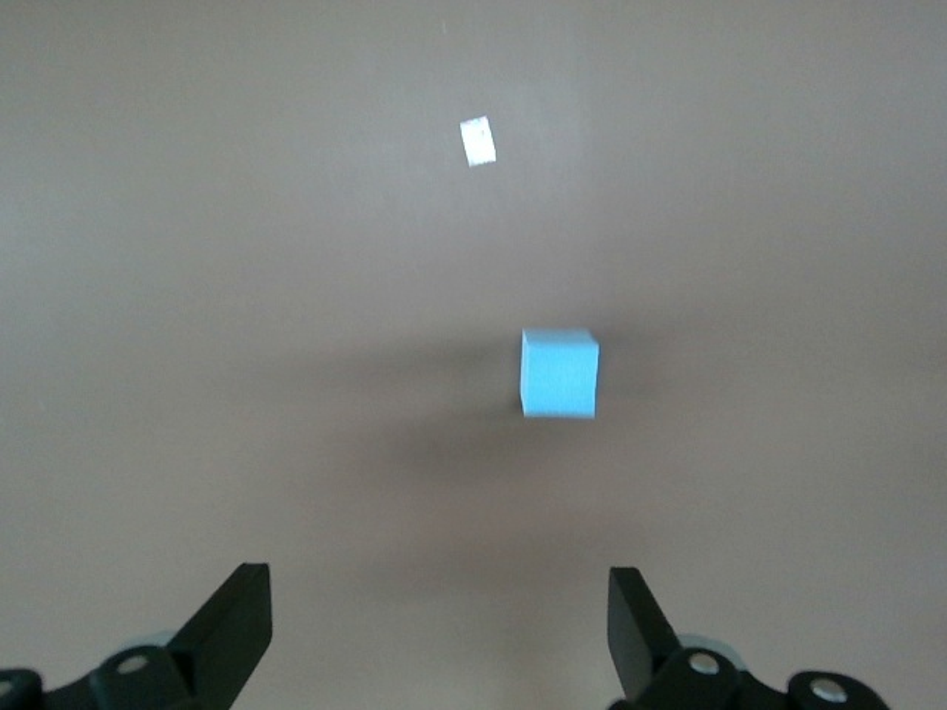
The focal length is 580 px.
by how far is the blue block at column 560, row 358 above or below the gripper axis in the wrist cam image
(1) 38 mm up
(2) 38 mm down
1

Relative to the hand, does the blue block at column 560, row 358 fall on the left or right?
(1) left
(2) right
2

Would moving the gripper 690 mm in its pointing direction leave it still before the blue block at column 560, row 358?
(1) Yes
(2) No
2

